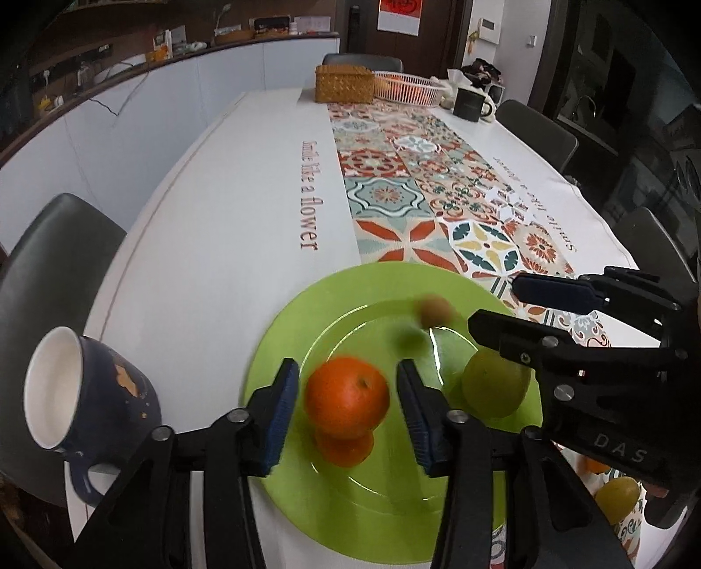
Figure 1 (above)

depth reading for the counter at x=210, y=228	26.6 cm
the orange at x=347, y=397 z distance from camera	8.9 cm
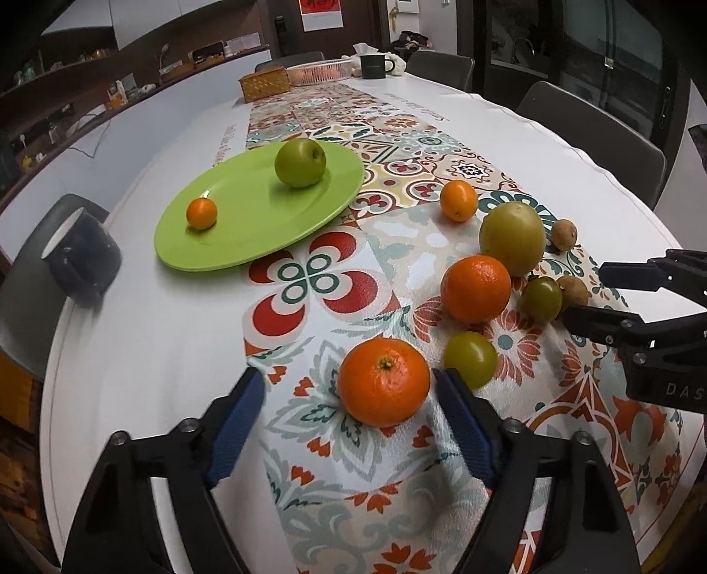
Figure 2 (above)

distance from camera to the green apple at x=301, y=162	21.3 cm
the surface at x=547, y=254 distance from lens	17.6 cm
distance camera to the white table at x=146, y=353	16.0 cm
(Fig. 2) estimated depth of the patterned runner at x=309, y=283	18.0 cm
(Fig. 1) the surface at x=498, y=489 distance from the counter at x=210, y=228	35.3 cm
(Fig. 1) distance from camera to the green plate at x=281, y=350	17.0 cm
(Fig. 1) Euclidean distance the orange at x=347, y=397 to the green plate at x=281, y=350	9.2 cm
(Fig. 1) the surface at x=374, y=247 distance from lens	25.6 cm
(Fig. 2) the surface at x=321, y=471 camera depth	11.2 cm
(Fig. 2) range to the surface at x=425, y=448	11.4 cm
